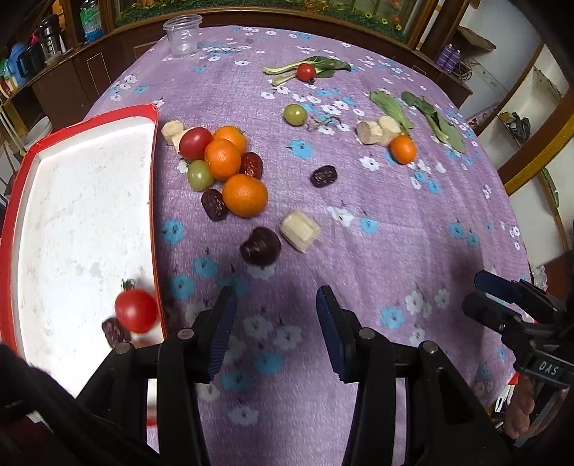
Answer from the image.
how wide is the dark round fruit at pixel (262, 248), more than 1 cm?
yes
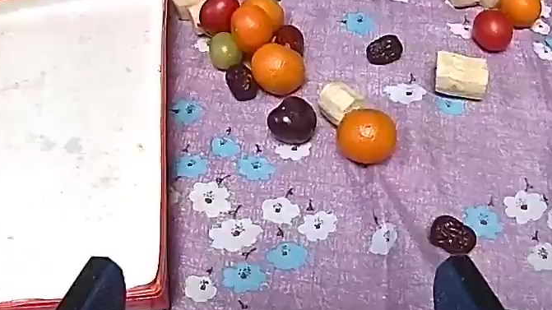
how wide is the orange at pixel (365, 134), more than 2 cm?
yes
